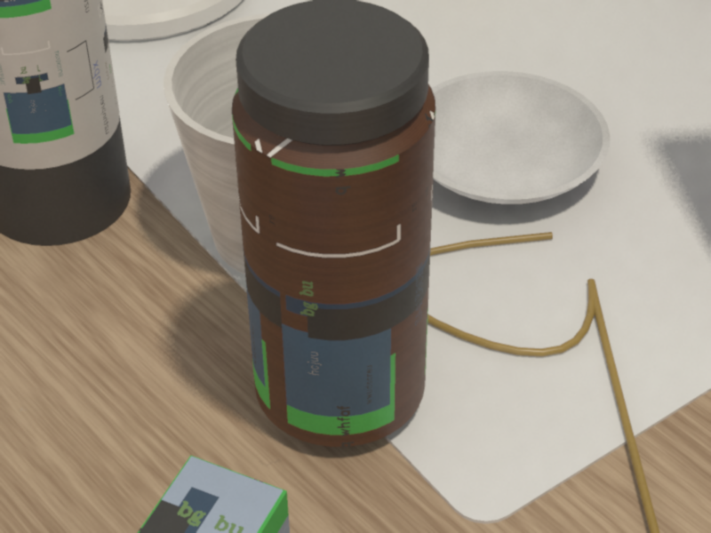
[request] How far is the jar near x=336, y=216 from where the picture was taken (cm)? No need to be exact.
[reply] 42 centimeters
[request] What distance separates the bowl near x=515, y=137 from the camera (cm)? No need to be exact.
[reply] 61 centimeters
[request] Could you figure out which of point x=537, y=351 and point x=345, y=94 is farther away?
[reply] point x=537, y=351
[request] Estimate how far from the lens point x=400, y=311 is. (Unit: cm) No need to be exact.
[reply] 45 centimeters
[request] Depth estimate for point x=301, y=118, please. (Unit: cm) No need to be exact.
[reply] 40 centimeters
